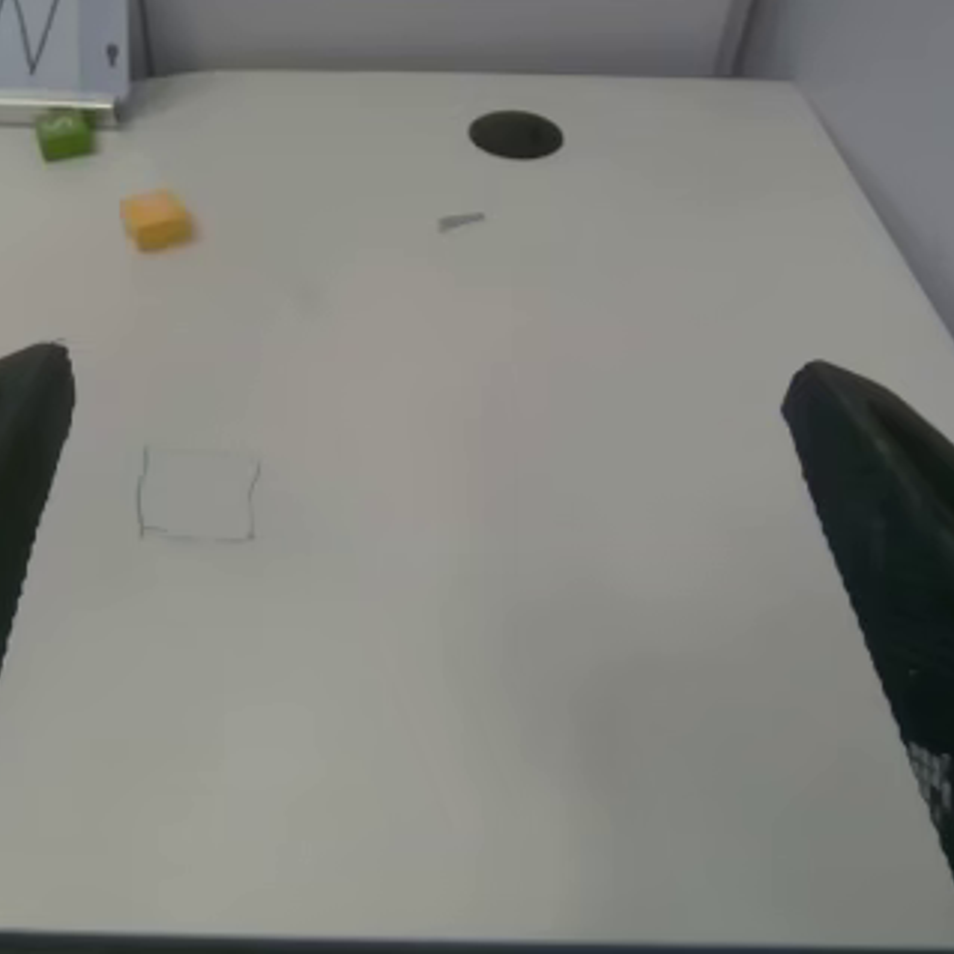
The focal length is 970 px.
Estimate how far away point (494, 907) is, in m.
0.291
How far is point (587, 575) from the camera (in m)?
0.378
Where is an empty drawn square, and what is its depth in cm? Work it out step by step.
Pixel: (198, 488)
Opposite edges: (138, 492), (251, 498)
Size in the image = √((251 - 138)² + (498 - 492)²) = 113 px
Actual size ≈ 4.8 cm
Depth = focal length · actual size / size in the image = 970 · 4.8 / 113 = 41.2 cm
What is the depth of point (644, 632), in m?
0.359
